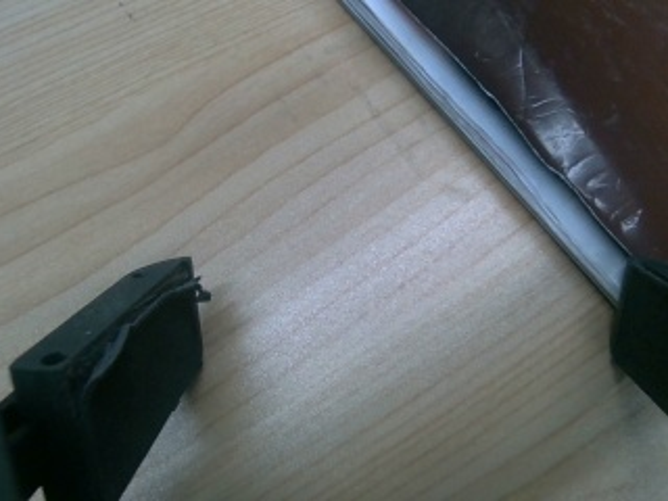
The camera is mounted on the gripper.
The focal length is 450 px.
1. Is the separation between the surface at (105, 136) and the camera under 5 cm?
Nope
2. Is the separation between the surface at (82, 318) and the camera under 3.7 cm?
Nope
3. Is the separation between the surface at (550, 191) and the camera under 14 cm?
Yep
4. Is the separation between the surface at (299, 372) and the camera under 5 cm?
Nope
